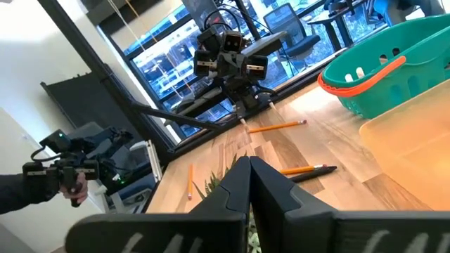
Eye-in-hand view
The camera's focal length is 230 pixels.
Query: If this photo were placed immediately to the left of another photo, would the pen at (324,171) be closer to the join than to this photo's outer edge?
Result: yes
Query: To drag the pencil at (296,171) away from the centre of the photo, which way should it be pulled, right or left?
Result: right
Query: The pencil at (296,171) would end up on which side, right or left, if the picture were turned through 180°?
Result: left
